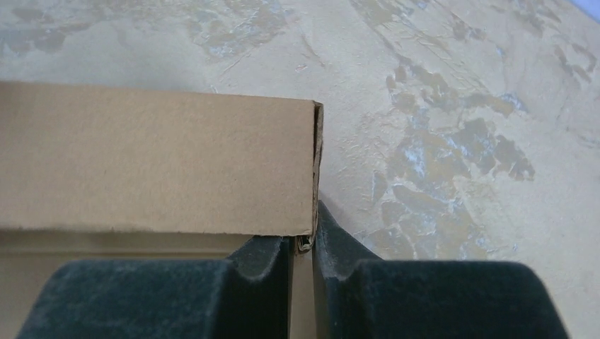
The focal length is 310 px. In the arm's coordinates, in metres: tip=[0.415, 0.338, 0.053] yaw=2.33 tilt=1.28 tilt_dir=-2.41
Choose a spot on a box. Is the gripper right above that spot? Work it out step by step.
Box: at (151, 173)
Spot straight below the gripper: (302, 205)
Gap right in the image ≈ -0.054 m
Gap up in the image ≈ -0.004 m
Image right, in the arm's axes = (cos(yaw), sin(yaw)) = (cos(2.33), sin(2.33)) = (-0.688, 0.725)
Image up, in the arm's axes = (-sin(yaw), cos(yaw)) = (-0.725, -0.688)
Move = gap right × image right + gap up × image up = -0.054 × (-0.688, 0.725) + (-0.004) × (-0.725, -0.688) = (0.040, -0.036) m
Goal = tip + move = (0.415, 0.338) + (0.040, -0.036) = (0.455, 0.302) m
Length of the move = √(0.040² + (-0.036)²) = 0.054 m
Lined up (within 0.02 m)? 0.054 ≥ 0.02, so no
